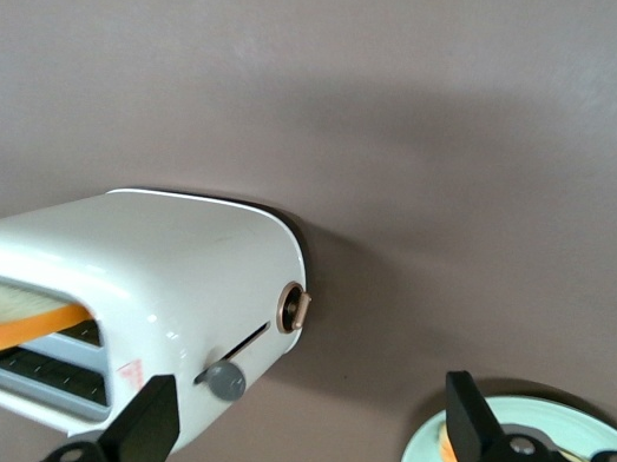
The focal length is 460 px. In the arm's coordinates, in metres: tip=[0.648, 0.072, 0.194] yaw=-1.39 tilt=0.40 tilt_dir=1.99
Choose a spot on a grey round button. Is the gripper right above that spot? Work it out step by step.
Grey round button: at (225, 380)
Where the gripper would land: (437, 226)
Gap right in the image: about -0.088 m
Gap up in the image: about -0.061 m
Image right, in the arm's axes = (cos(yaw), sin(yaw)) = (cos(-1.39), sin(-1.39)) = (0.180, -0.984)
Image up, in the arm's axes = (-sin(yaw), cos(yaw)) = (0.984, 0.180)
Move = gap right * image right + gap up * image up = -0.088 * (0.180, -0.984) + (-0.061) * (0.984, 0.180) = (-0.076, 0.076) m
Goal = tip + move = (0.648, 0.072) + (-0.076, 0.076) = (0.572, 0.148) m
Distance to move = sqrt((-0.076)^2 + 0.076^2) = 0.107 m
Lined up (within 0.02 m)? 0.107 >= 0.02, so no
